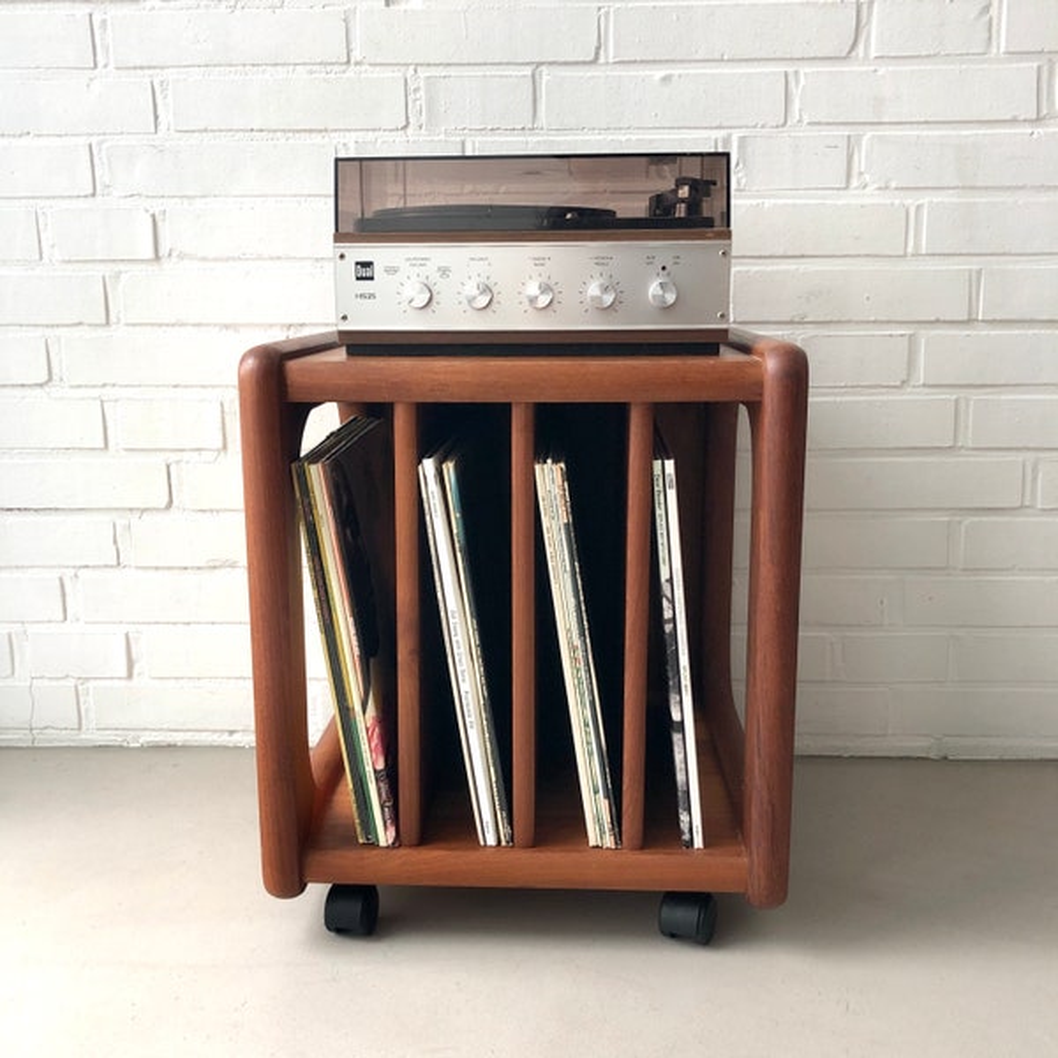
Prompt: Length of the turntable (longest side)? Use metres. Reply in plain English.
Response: I'd guess 0.34 m.

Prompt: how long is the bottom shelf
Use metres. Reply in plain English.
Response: About 0.39 m, I think.

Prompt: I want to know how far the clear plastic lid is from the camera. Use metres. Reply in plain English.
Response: I'd estimate 1.74 m.

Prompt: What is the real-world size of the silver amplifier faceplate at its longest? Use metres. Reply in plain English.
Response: 0.34 m, roughly.

